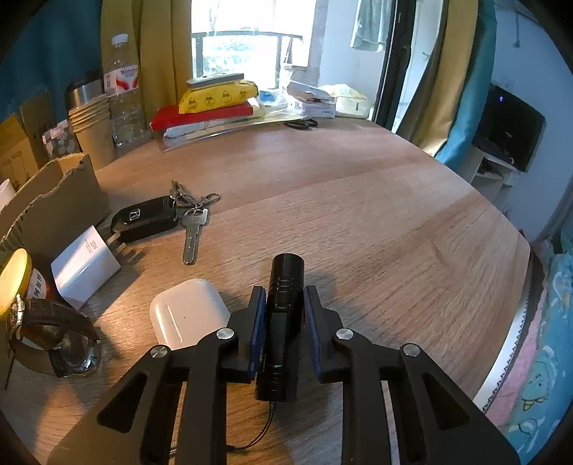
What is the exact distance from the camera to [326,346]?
7.1 centimetres

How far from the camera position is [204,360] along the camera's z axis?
0.199 feet

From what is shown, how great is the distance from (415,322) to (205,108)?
39.3 centimetres

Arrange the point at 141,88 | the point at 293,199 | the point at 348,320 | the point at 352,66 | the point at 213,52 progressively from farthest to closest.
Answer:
the point at 352,66 → the point at 213,52 → the point at 141,88 → the point at 293,199 → the point at 348,320

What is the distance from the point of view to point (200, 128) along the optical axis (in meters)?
0.331

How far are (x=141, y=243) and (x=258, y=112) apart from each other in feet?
1.016

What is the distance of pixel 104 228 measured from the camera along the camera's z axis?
0.550ft

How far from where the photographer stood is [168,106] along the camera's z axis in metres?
0.349

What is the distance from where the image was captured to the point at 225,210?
19.2 cm

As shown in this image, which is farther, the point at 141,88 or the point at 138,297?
the point at 141,88

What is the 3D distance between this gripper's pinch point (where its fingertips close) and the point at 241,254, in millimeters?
49

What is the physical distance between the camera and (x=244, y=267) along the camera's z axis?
0.499ft

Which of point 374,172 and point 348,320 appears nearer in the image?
point 348,320

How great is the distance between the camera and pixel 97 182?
15.0 cm

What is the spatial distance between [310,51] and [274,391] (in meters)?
2.341

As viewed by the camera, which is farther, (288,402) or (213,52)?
(213,52)

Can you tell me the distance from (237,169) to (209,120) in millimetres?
166

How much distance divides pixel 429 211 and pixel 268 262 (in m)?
0.185

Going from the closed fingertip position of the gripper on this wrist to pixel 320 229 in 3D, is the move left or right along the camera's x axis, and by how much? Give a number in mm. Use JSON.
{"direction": "right", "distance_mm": 29}

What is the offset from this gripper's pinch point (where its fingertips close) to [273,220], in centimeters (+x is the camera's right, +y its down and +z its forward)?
(-0.9, -4.8, 5.7)

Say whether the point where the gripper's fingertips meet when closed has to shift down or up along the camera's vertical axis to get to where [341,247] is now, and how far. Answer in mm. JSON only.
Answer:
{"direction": "up", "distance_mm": 26}

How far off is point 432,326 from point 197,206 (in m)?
0.214

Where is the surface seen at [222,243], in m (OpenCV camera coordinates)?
(-0.046, 0.007, 0.166)

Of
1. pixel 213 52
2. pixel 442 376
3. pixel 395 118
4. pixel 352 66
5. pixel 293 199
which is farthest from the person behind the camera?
pixel 352 66

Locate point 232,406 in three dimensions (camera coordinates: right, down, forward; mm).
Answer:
(-26, 90, 87)

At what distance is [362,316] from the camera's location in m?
0.128

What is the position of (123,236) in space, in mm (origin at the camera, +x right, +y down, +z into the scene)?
(-134, 2, 152)
